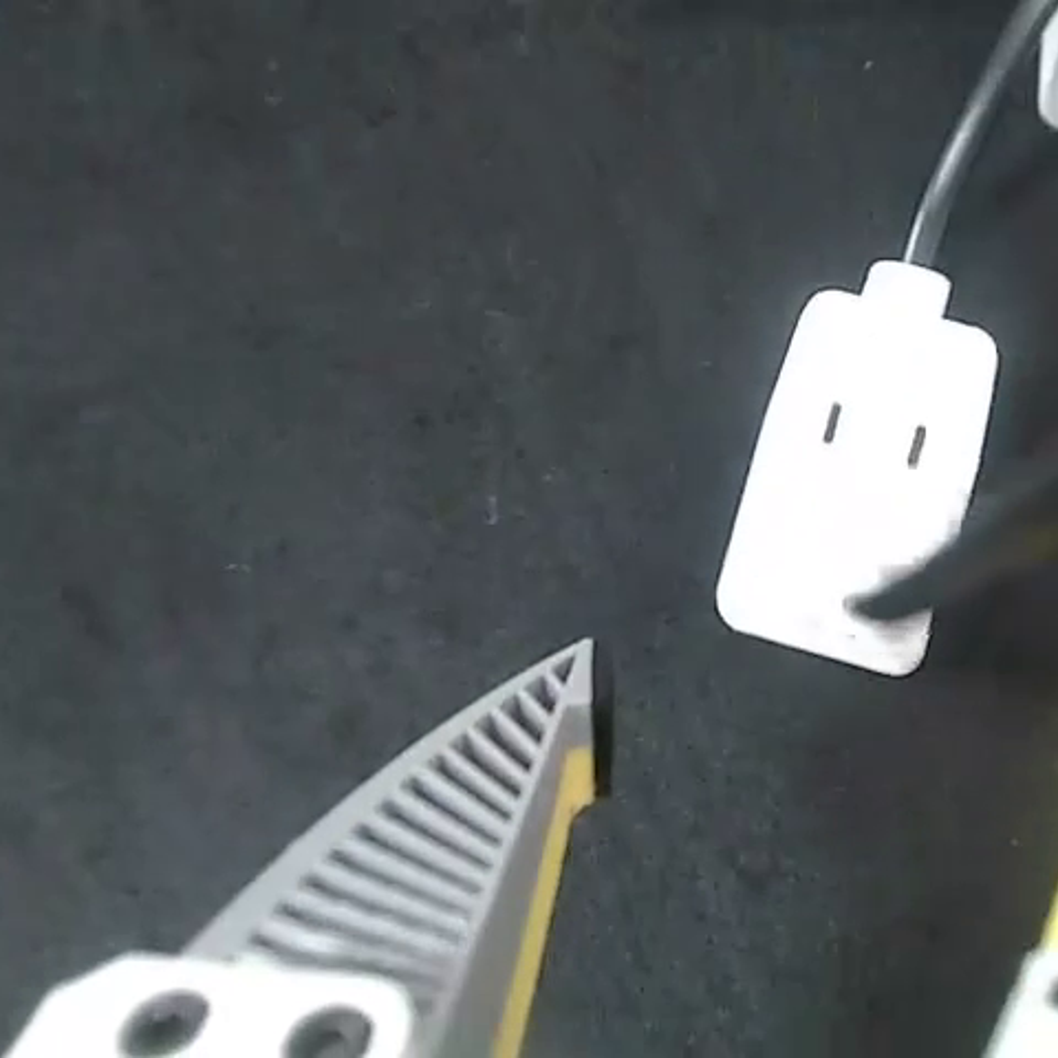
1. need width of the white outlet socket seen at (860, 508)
3.0 cm
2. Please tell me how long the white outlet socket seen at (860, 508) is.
5.5 cm
